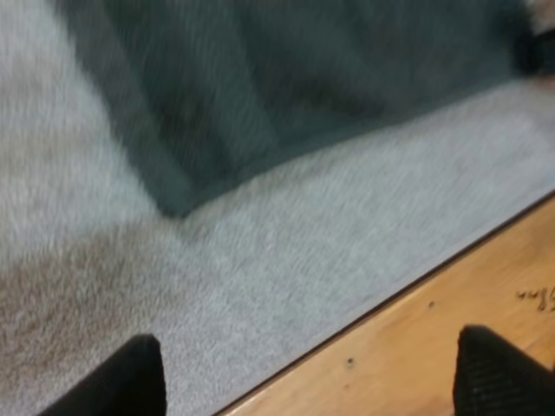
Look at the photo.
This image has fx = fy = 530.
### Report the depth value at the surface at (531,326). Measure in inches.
From the viewpoint of this photo, the surface at (531,326) is 15.2in away.

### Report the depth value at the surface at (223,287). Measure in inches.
From the viewpoint of this photo, the surface at (223,287) is 10.4in away.

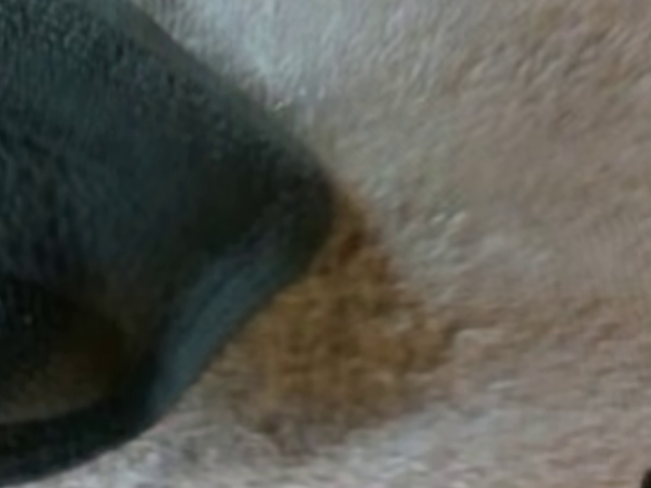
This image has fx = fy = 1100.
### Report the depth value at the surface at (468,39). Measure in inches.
From the viewpoint of this photo, the surface at (468,39) is 8.9in away.

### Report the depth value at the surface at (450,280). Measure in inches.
From the viewpoint of this photo, the surface at (450,280) is 9.1in away.

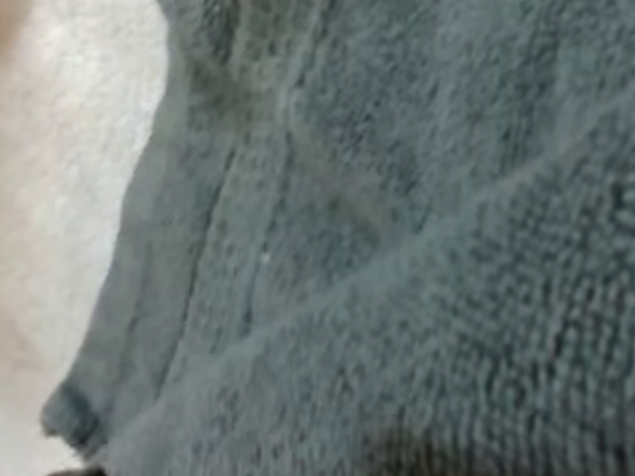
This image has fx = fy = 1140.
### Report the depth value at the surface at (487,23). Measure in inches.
From the viewpoint of this photo, the surface at (487,23) is 7.5in away.

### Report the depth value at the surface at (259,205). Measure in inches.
From the viewpoint of this photo, the surface at (259,205) is 10.2in away.

